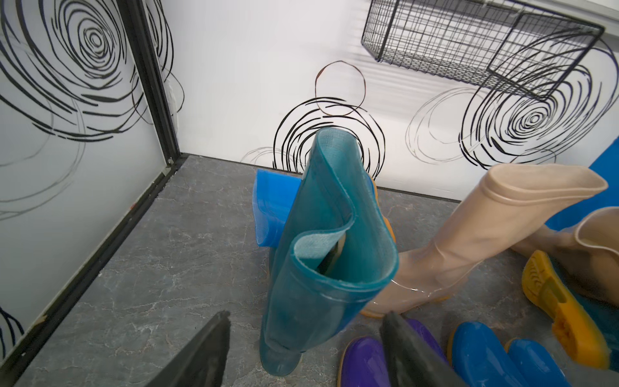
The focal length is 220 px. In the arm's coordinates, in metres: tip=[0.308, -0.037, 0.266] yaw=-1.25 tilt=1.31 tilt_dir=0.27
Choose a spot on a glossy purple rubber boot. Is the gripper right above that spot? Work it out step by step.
Glossy purple rubber boot: at (364, 364)
Spot straight below the gripper: below the image
Error right in the image ≈ 0.116 m
Error up in the image ≈ 0.034 m
Image right, in the arm's axes = (cos(yaw), sin(yaw)) = (cos(-1.25), sin(-1.25)) = (0.315, -0.949)
Image up, in the arm's axes = (-sin(yaw), cos(yaw)) = (0.949, 0.315)
Move = error right · image right + error up · image up = 0.116 · (0.315, -0.949) + 0.034 · (0.949, 0.315) = (0.069, -0.099) m
New position = tip + move = (0.308, -0.037) + (0.069, -0.099) = (0.377, -0.136) m
Distance to move = √(0.069² + (-0.099)²) = 0.121 m
Lined up (within 0.02 m)? 0.121 ≥ 0.02, so no
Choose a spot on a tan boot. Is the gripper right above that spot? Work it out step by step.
Tan boot: at (519, 195)
Spot straight below the gripper: below the image
Error right in the image ≈ 0.209 m
Error up in the image ≈ 0.119 m
Image right, in the arm's axes = (cos(yaw), sin(yaw)) = (cos(-1.25), sin(-1.25)) = (0.315, -0.949)
Image up, in the arm's axes = (-sin(yaw), cos(yaw)) = (0.949, 0.315)
Move = error right · image right + error up · image up = 0.209 · (0.315, -0.949) + 0.119 · (0.949, 0.315) = (0.179, -0.161) m
New position = tip + move = (0.308, -0.037) + (0.179, -0.161) = (0.487, -0.198) m
Distance to move = √(0.179² + (-0.161)²) = 0.241 m
Lined up (within 0.02 m)? 0.241 ≥ 0.02, so no
